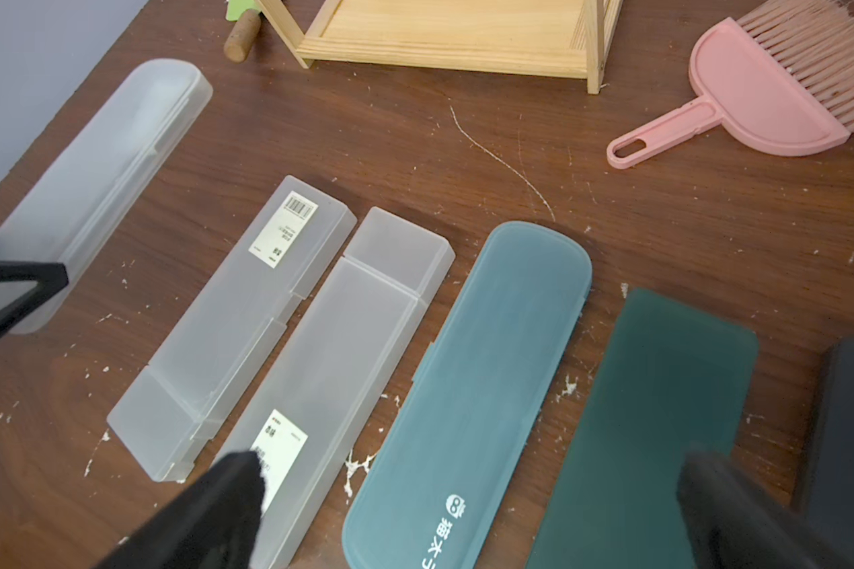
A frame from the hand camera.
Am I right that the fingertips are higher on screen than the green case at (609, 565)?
Yes.
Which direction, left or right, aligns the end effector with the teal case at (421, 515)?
I'm going with left.
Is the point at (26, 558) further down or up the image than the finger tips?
The point at (26, 558) is further down in the image.
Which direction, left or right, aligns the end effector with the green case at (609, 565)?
I'm going with right.
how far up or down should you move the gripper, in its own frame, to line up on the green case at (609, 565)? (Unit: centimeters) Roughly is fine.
It's 15 cm down in the gripper's frame.
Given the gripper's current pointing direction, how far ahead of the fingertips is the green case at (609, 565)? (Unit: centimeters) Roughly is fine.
Around 6 cm forward.
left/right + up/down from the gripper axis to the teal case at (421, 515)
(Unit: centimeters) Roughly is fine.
Move the gripper 2 cm left and 16 cm down.
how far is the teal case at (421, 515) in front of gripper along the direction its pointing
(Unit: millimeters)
It's 97 mm.
